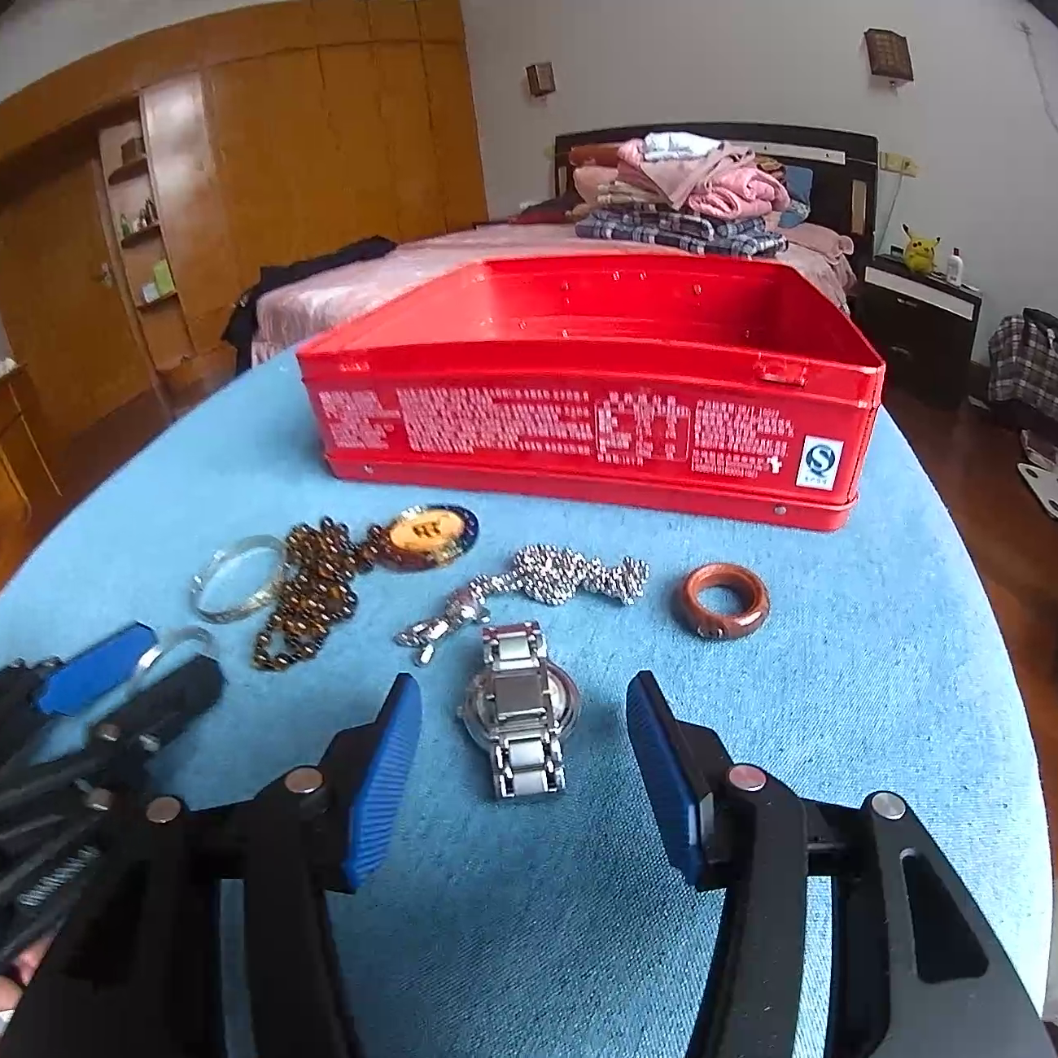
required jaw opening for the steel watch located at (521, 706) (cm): 3.1
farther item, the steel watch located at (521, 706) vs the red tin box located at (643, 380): red tin box
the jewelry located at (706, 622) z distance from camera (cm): 14.0
